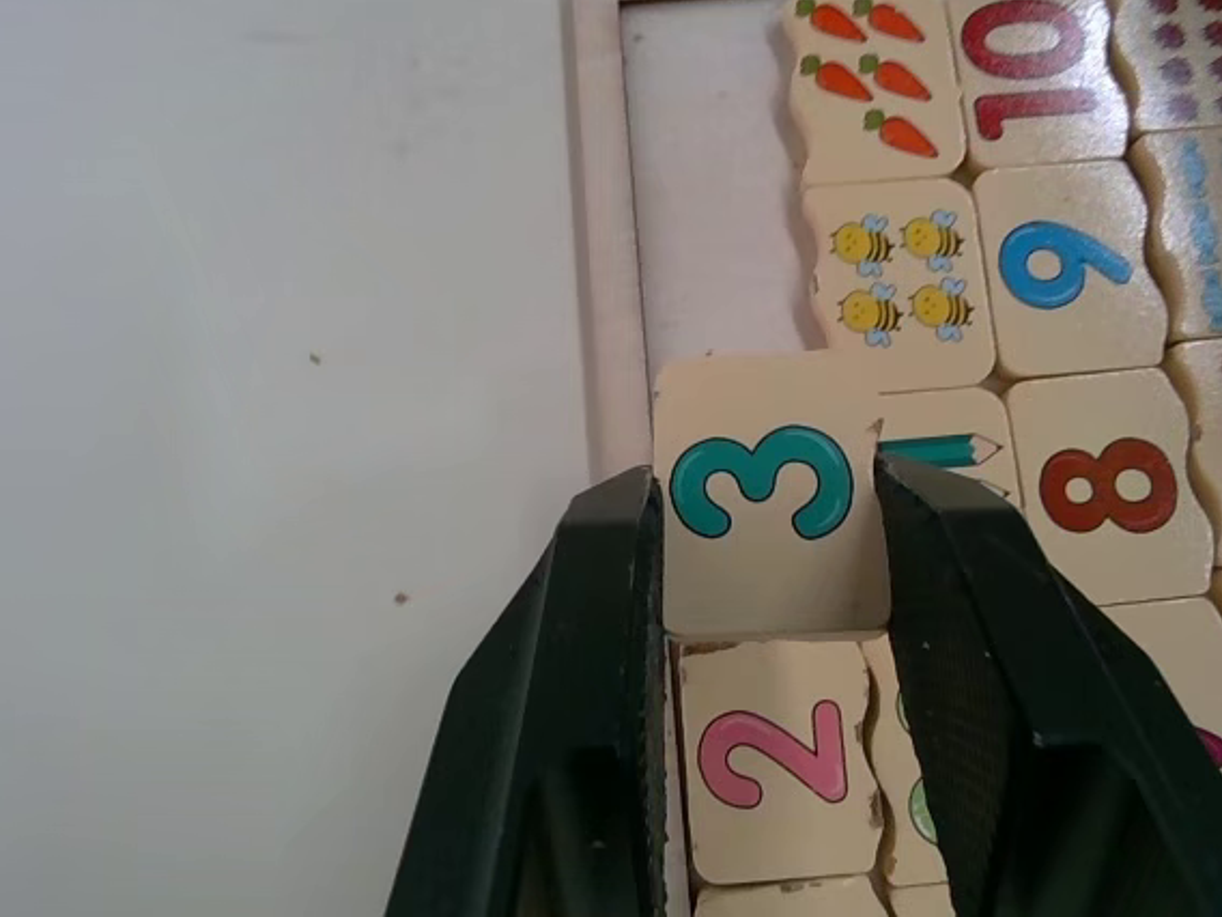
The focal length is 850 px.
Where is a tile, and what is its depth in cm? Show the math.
Pixel: (786, 808)
Endpoints: (686, 767), (862, 752)
Size in pixels = √((862 − 686)² + (767 − 752)²) = 177 px
True size ≈ 2.6 cm
Distance = focal length × true size / size in pixels = 850 × 2.6 / 177 = 12.5 cm
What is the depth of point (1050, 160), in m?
0.14
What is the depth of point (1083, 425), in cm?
13.2
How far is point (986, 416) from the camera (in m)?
0.13
